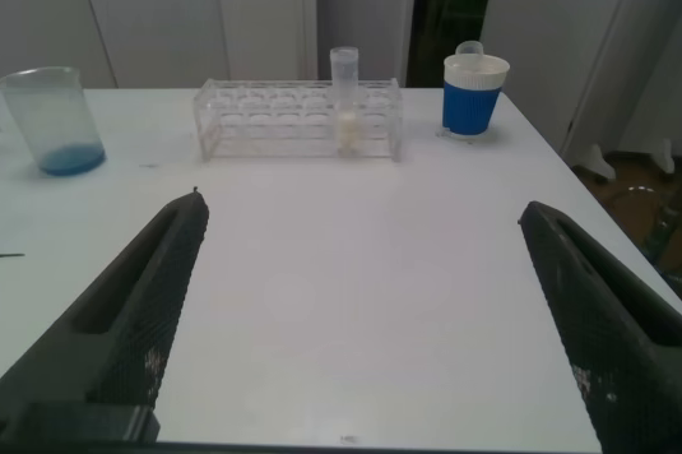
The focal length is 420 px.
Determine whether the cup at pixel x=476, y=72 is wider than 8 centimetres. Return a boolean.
false
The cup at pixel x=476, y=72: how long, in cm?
around 10.8 centimetres
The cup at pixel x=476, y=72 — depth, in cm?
around 50.2 centimetres
